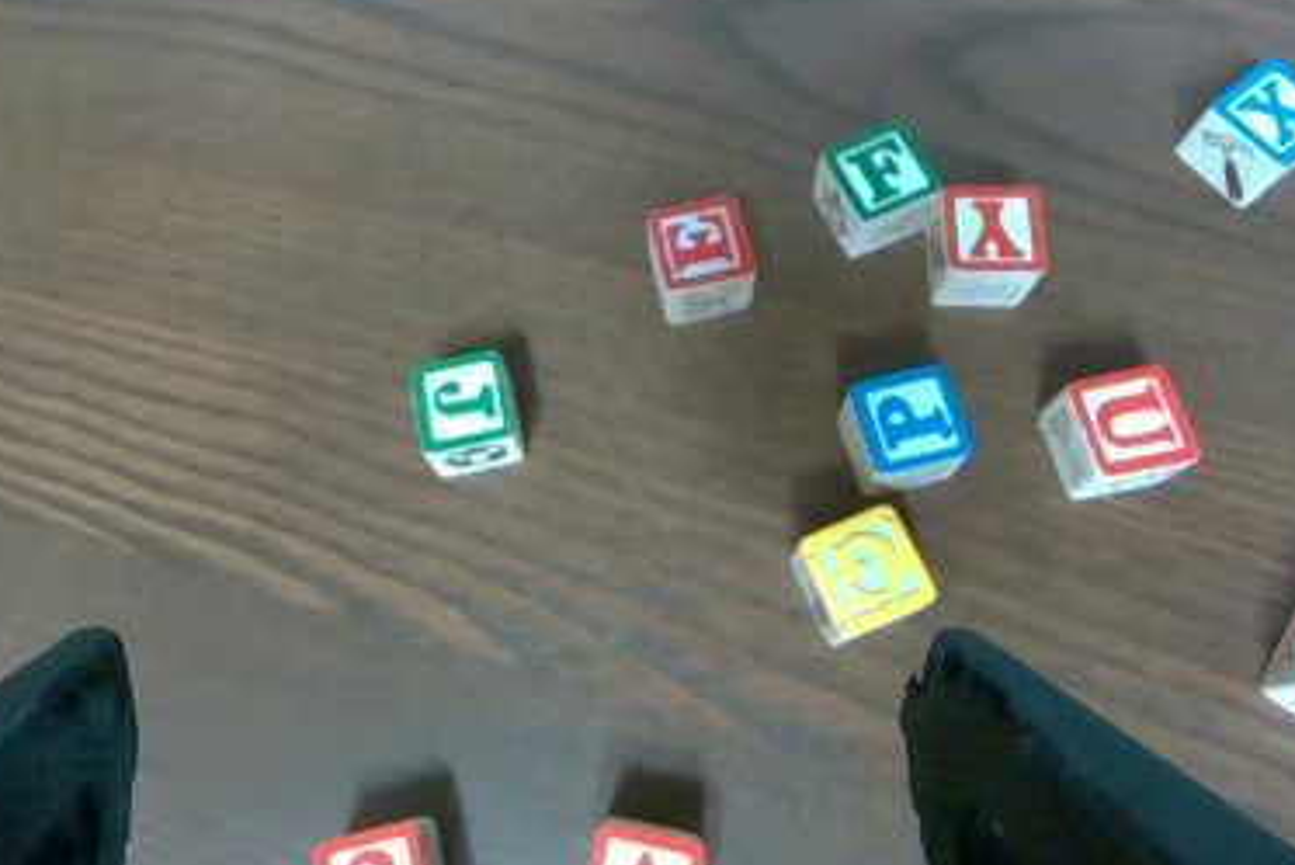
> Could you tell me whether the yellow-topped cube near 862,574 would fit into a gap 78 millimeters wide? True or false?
true
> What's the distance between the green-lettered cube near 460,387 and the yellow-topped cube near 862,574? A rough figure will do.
About 13 centimeters apart.
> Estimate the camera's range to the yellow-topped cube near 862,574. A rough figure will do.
I'd say 33 centimeters.
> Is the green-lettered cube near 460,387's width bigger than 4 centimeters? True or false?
false
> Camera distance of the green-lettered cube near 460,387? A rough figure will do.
Its depth is about 36 centimeters.
